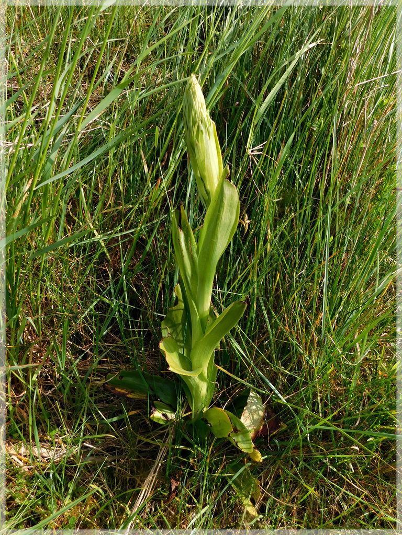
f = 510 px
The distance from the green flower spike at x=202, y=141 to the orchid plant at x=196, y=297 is 6.2 inches.
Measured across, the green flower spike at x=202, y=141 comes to 1.1 inches.
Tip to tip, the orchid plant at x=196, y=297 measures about 13.9 inches.
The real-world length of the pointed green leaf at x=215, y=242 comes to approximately 5.8 inches.
